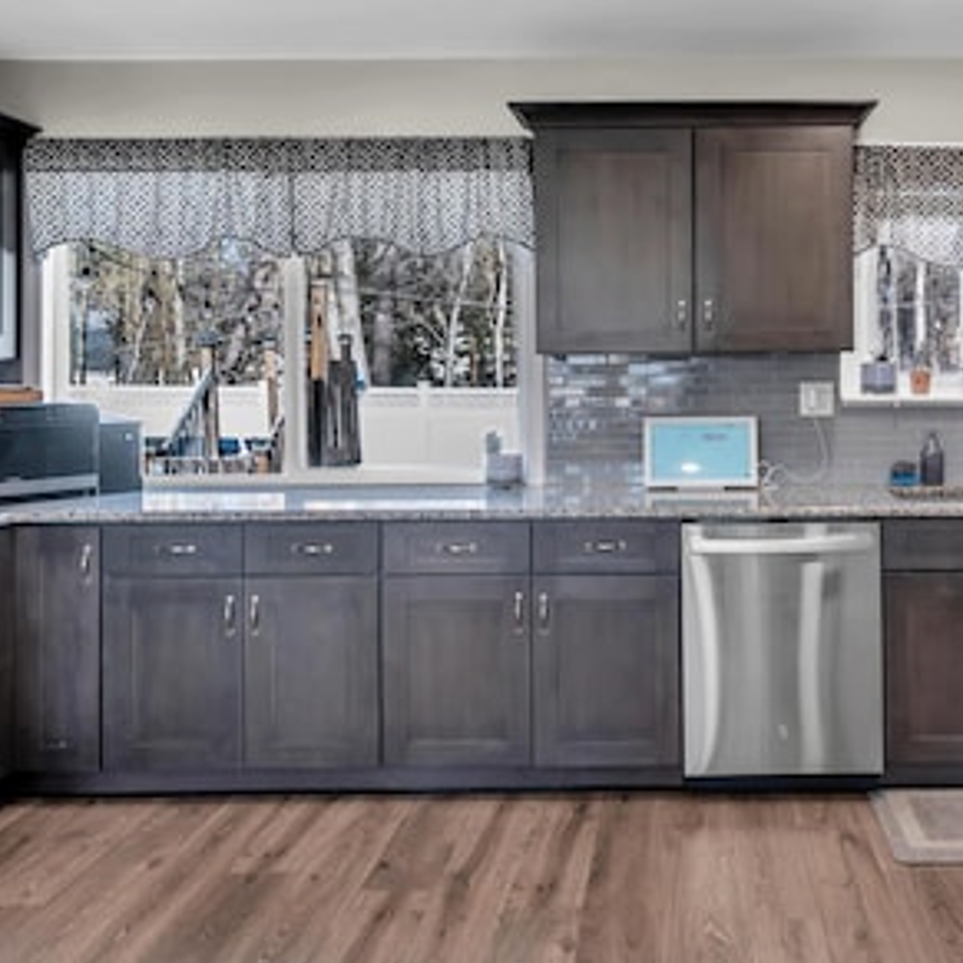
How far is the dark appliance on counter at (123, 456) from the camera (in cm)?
420.7
